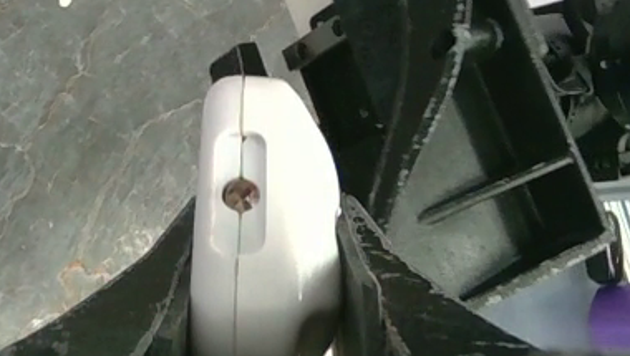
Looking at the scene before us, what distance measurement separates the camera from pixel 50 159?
332 mm

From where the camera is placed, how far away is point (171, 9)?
15.70 inches

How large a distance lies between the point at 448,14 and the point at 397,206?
5.4 centimetres

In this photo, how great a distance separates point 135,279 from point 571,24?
0.766 ft

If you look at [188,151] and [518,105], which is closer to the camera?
[518,105]

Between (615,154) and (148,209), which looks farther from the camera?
(148,209)

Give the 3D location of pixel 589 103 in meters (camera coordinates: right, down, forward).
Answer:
(0.101, -0.028, 0.266)

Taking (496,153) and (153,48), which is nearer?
(496,153)

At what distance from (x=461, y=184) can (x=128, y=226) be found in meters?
0.223

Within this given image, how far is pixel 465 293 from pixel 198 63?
0.269m

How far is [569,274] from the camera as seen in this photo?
0.830 m

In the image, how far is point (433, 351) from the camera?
0.074 metres

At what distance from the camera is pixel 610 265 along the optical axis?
0.881 metres

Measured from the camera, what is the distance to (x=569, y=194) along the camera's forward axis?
19.2 cm

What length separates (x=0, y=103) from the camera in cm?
31.4

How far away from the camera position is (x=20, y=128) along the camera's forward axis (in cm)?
32.1

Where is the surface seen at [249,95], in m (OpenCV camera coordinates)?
(-0.010, -0.012, 0.105)
